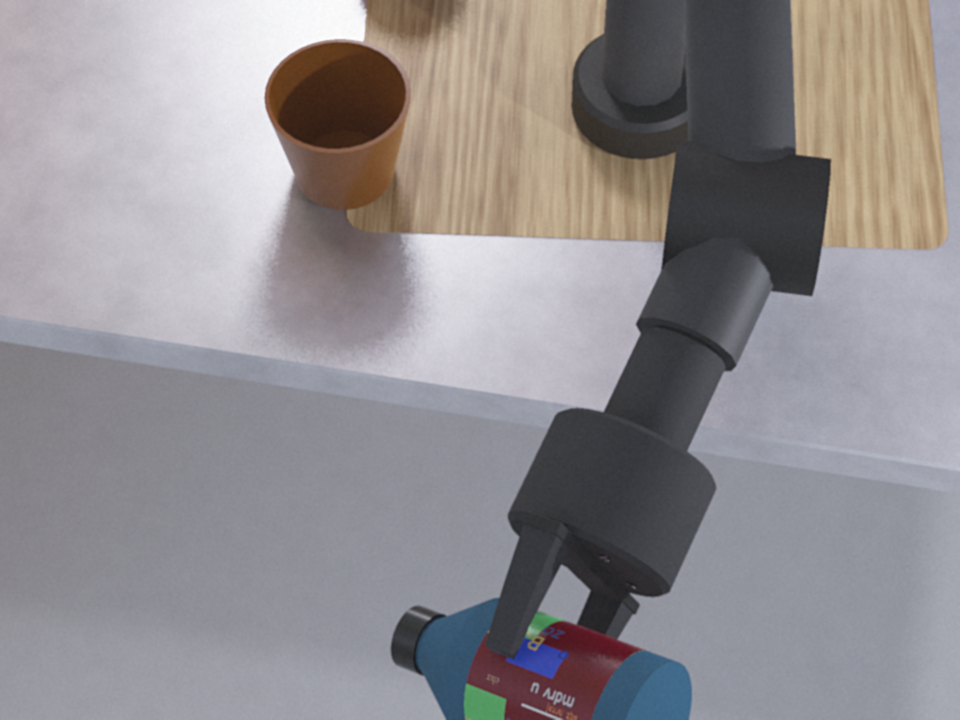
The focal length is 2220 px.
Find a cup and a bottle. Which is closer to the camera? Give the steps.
Cup: pixel (339, 114), depth ≈ 141.1 cm
Bottle: pixel (539, 671), depth ≈ 95.8 cm
Comparison: 95.8 < 141.1
Closer to the camera: bottle
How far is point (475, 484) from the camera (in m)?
2.131
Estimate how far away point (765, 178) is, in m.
1.029
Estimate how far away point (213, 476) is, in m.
2.138
